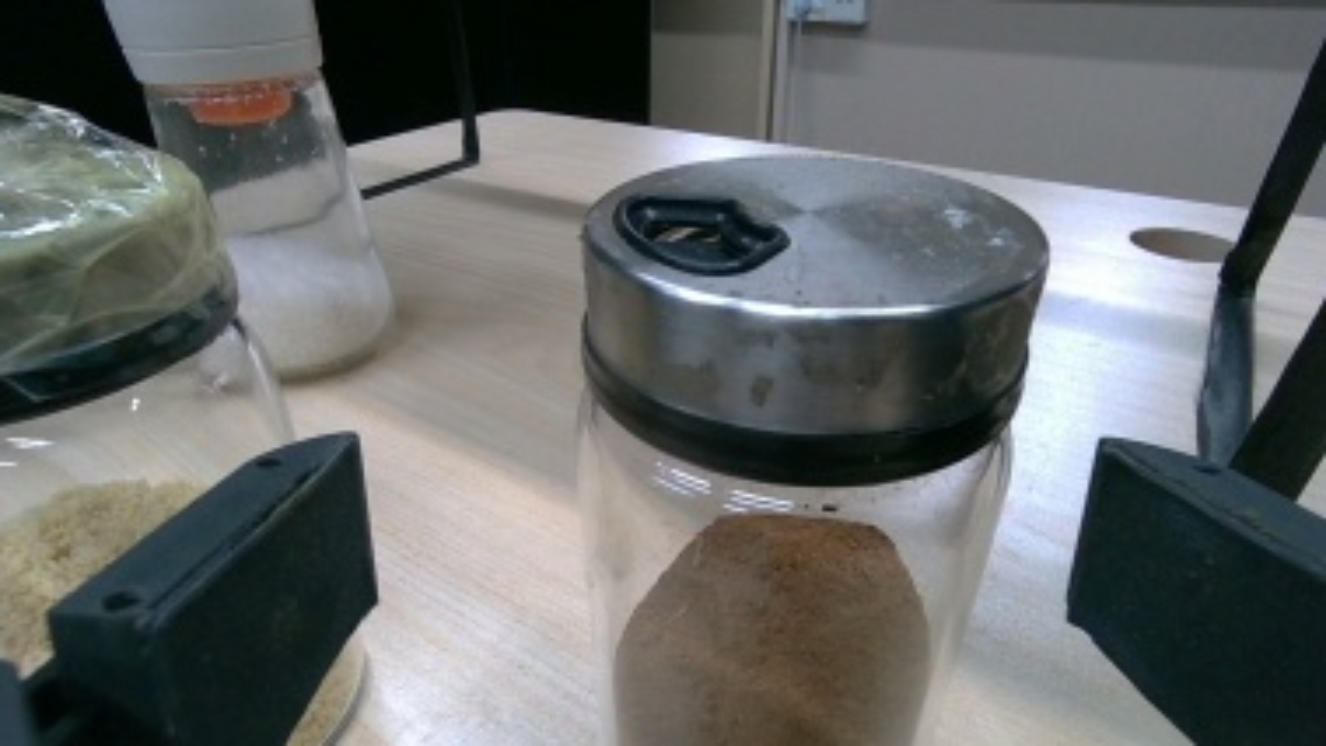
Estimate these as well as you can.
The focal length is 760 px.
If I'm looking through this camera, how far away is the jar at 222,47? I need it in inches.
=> 9
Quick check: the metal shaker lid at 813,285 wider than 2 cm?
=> Yes.
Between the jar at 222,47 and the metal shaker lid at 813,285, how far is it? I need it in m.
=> 0.22
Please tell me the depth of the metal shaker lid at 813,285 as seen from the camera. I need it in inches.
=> 3
